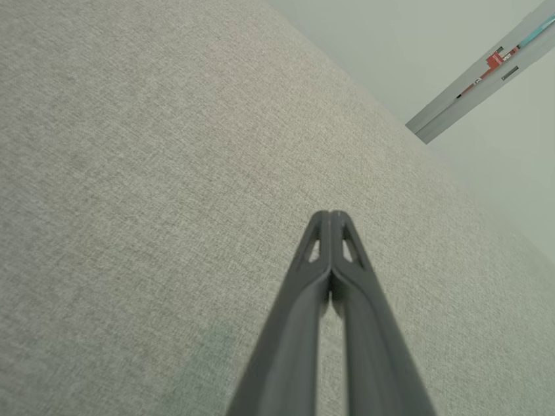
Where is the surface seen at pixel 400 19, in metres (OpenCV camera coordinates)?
(0.238, -0.370, 0.591)

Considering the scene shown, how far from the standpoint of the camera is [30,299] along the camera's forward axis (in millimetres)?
133

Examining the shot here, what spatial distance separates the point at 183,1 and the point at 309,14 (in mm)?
453

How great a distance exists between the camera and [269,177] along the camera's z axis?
0.707 ft

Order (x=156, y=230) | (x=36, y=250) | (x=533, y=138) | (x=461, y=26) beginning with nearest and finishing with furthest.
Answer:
(x=36, y=250), (x=156, y=230), (x=461, y=26), (x=533, y=138)

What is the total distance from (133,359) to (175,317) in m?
0.022

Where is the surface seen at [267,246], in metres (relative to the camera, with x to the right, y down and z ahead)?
(-0.005, 0.022, 0.189)

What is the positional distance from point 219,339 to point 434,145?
0.732 metres

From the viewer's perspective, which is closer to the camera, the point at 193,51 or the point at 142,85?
the point at 142,85

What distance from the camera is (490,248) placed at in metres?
0.339

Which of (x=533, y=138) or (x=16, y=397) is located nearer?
(x=16, y=397)

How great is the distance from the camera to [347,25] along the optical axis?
2.076ft

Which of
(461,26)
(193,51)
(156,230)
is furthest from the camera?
(461,26)

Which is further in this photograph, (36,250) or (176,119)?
(176,119)

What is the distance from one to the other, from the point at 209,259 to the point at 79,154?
0.080 metres

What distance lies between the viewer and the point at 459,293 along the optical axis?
258 mm

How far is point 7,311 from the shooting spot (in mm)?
128

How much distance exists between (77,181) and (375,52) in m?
0.651

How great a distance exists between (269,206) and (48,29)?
163 mm

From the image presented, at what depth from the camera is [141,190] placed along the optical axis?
0.171 m

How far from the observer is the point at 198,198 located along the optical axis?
0.600 feet

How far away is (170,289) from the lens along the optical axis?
0.156 metres

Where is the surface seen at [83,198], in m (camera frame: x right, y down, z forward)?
(-0.088, -0.005, 0.157)
